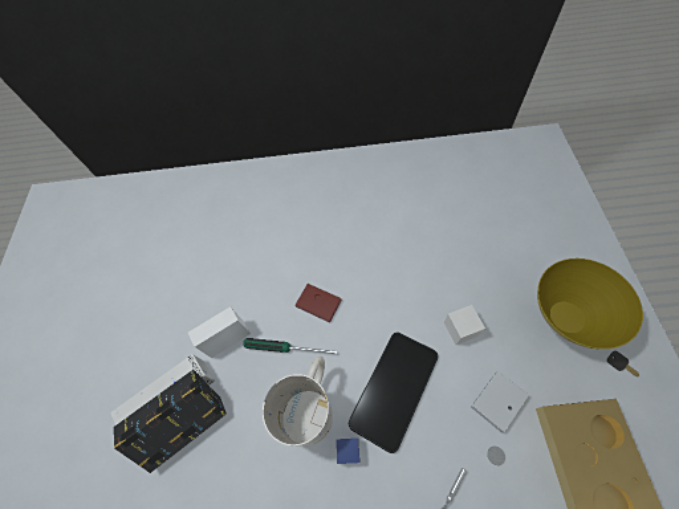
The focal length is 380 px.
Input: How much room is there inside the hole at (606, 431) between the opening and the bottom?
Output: 1.8 cm
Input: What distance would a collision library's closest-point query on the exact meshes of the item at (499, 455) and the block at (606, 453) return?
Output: 5.9 cm
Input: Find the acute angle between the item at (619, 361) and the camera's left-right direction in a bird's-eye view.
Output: 47 deg
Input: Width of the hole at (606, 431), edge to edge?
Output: 4.0 cm
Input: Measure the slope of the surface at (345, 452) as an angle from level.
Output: 0 deg
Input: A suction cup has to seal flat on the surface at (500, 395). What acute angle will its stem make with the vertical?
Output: 0 deg
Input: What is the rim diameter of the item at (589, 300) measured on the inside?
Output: 13.3 cm
